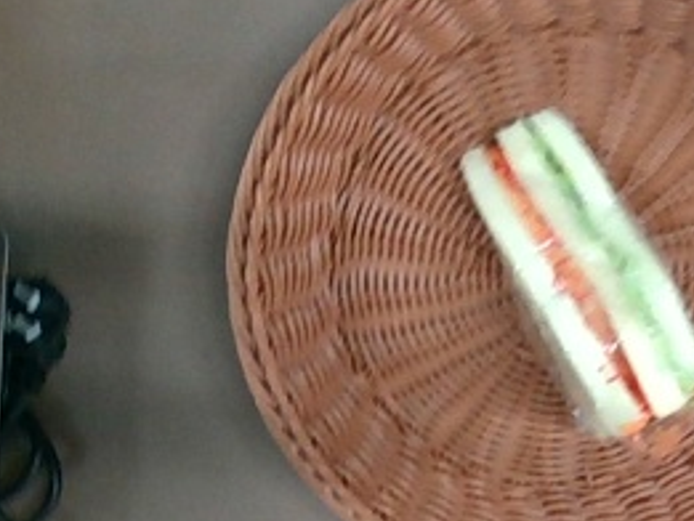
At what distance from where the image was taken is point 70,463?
0.550 metres

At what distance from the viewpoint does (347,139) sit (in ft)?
1.553

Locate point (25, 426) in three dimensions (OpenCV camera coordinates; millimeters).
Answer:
(-162, 86, 539)

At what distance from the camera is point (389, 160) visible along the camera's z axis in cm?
47.6

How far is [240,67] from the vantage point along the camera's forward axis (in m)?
0.498

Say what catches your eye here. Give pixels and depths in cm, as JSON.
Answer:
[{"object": "round reddish-brown basket", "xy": [336, 370], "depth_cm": 49.0}, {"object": "sandwich", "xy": [591, 277], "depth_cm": 39.3}]

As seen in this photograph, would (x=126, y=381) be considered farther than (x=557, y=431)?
Yes

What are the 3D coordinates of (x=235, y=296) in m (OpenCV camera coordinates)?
(-0.047, 0.017, 0.458)

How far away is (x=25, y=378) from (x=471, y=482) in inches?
8.75

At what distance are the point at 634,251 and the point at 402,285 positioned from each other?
12.5 cm

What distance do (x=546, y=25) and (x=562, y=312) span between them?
0.134 m

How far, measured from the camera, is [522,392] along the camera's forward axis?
485mm

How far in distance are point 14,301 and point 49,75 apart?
0.348ft

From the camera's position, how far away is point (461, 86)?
1.524 ft

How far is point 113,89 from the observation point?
0.510 m

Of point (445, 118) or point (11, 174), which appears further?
point (11, 174)

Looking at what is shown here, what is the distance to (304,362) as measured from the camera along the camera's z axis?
477mm
